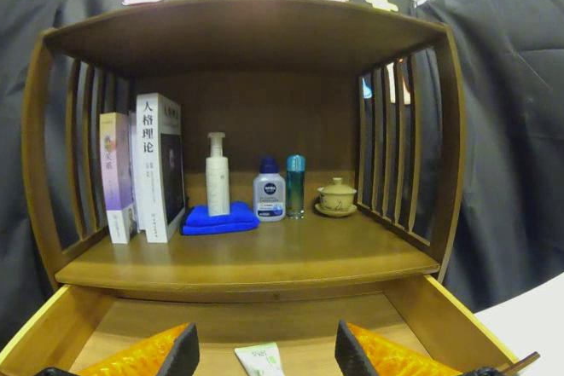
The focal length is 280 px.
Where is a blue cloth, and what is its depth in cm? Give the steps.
Pixel: (241, 220)
Opposite edges: (184, 222), (254, 214)
Apparent size = √((254 - 184)² + (222 - 214)²) = 70 px
True size ≈ 12.4 cm
Distance from the camera = focal length × true size / apparent size = 280 × 12.4 / 70 = 49.6 cm
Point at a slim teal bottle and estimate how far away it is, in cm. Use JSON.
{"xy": [294, 162], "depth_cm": 52.7}
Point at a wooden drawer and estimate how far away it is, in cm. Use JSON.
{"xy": [90, 322], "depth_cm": 32.3}
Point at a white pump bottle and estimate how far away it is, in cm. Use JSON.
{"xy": [215, 162], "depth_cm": 50.8}
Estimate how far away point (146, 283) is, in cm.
30.0
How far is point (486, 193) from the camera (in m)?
0.837
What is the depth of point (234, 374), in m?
0.287
